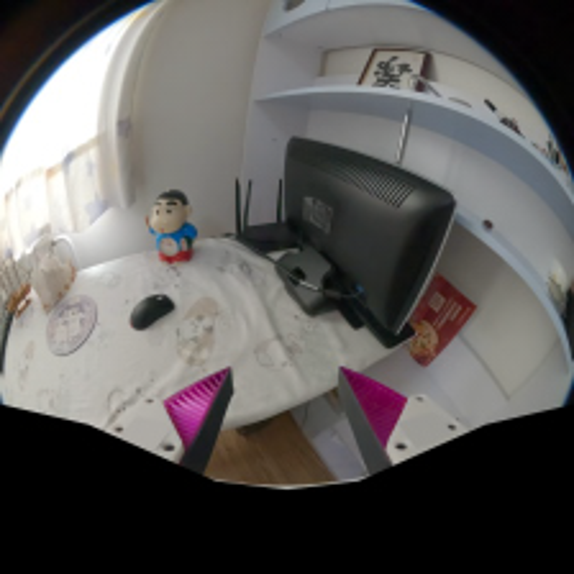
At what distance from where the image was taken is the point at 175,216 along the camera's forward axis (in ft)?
1.751

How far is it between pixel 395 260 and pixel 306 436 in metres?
1.184

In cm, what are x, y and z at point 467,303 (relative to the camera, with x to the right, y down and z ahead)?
(51.9, 5.1, 48.5)

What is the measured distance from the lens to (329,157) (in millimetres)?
411

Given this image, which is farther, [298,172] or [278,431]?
[278,431]

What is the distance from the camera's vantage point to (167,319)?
1.571 ft

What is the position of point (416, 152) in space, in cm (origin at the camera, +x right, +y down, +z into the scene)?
(37.1, -38.4, 47.6)

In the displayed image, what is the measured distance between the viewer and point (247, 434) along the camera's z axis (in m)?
1.037

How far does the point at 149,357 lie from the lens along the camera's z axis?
392 mm

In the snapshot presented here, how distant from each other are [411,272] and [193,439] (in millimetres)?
387

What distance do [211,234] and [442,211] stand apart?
958 mm

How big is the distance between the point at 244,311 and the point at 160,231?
330 millimetres

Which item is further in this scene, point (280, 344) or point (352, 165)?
point (280, 344)

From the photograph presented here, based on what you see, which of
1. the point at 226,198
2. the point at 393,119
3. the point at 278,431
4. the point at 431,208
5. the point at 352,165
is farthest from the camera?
the point at 278,431

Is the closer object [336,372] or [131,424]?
[131,424]

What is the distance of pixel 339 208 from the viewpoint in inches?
16.79

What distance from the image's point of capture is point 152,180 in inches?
28.19

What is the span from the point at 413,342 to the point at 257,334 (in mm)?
544

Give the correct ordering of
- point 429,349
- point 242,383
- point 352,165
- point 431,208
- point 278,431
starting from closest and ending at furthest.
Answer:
1. point 431,208
2. point 352,165
3. point 242,383
4. point 429,349
5. point 278,431

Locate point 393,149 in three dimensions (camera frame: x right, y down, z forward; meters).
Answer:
(0.321, -0.412, 0.529)

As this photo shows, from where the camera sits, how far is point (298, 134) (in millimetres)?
832

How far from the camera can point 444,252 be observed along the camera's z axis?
525 mm

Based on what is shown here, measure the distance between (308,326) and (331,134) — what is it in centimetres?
73.2
